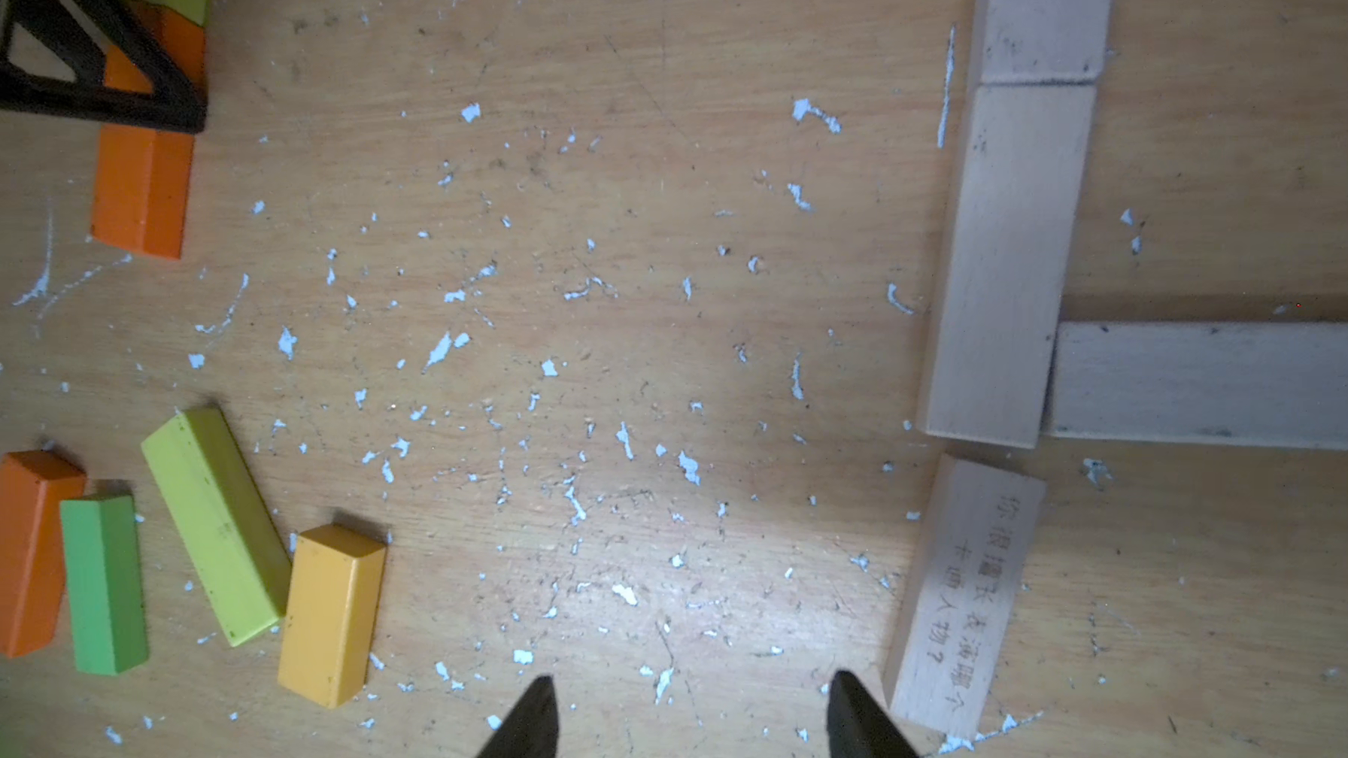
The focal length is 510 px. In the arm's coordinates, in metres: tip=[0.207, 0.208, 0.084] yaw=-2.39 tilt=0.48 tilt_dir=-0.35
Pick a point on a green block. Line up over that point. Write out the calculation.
Green block: pixel (98, 519)
Spot straight below the gripper: (732, 564)
Gap right in the image ≈ -0.277 m
Gap up in the image ≈ 0.001 m
Image right, in the arm's axes = (cos(yaw), sin(yaw)) = (cos(-2.39), sin(-2.39)) = (-0.731, -0.683)
Image up, in the arm's axes = (-sin(yaw), cos(yaw)) = (0.683, -0.731)
Move = gap right * image right + gap up * image up = -0.277 * (-0.731, -0.683) + 0.001 * (0.683, -0.731) = (0.203, 0.188) m
Goal = tip + move = (0.207, 0.208) + (0.203, 0.188) = (0.410, 0.396) m
Length of the move = sqrt(0.203^2 + 0.188^2) = 0.277 m
Lined up before the move (within 0.02 m)? 0.277 >= 0.02, so no
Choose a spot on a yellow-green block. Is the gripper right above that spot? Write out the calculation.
Yellow-green block: pixel (193, 457)
Spot straight below the gripper: (732, 564)
Gap right in the image ≈ -0.217 m
Gap up in the image ≈ 0.029 m
Image right, in the arm's axes = (cos(yaw), sin(yaw)) = (cos(-2.39), sin(-2.39)) = (-0.731, -0.683)
Image up, in the arm's axes = (-sin(yaw), cos(yaw)) = (0.683, -0.731)
Move = gap right * image right + gap up * image up = -0.217 * (-0.731, -0.683) + 0.029 * (0.683, -0.731) = (0.178, 0.127) m
Goal = tip + move = (0.207, 0.208) + (0.178, 0.127) = (0.385, 0.335) m
Length of the move = sqrt(0.178^2 + 0.127^2) = 0.219 m
Lined up (within 0.02 m)? 0.219 >= 0.02, so no
